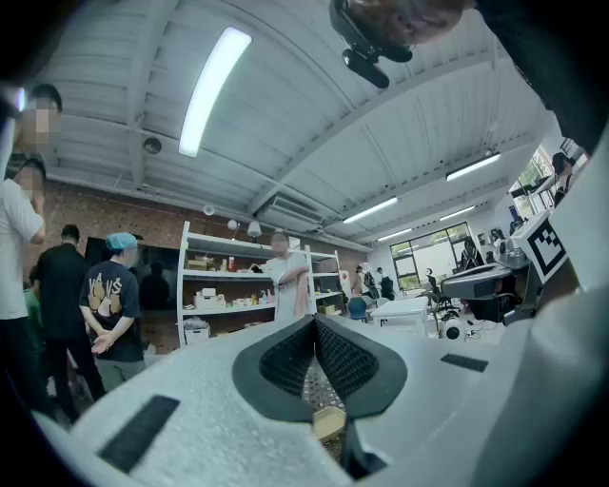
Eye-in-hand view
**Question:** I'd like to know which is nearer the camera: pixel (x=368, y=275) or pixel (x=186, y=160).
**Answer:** pixel (x=186, y=160)

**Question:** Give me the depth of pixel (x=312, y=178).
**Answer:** about 2.21 metres

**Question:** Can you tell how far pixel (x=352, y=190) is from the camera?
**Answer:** about 2.63 metres

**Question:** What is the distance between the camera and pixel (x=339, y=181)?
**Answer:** about 2.33 metres

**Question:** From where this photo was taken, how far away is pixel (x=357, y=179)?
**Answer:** about 2.32 metres

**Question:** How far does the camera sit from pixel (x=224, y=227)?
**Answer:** about 2.25 metres

